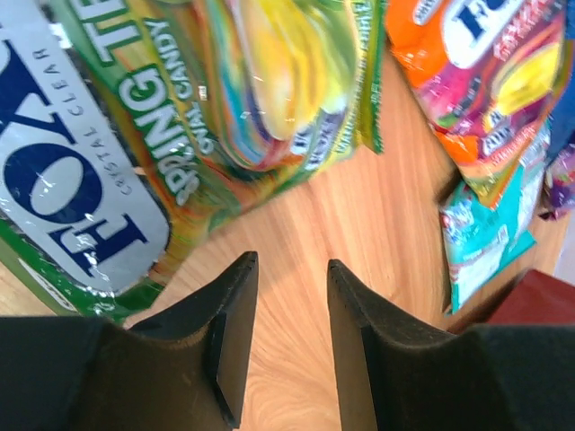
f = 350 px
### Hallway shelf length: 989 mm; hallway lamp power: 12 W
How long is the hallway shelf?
989 mm

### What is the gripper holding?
Nothing

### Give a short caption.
Colorful candy packets on a wooden surface

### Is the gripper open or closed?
Open

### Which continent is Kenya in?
Kenya is in Africa.

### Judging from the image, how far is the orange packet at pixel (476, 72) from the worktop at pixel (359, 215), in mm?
102

